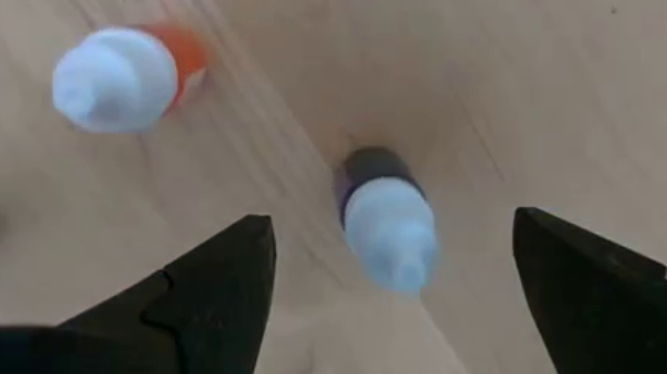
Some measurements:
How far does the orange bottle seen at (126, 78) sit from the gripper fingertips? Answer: approximately 6.2 cm
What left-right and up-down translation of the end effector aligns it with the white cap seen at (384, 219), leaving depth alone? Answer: left: 0.4 cm; up: 1.0 cm
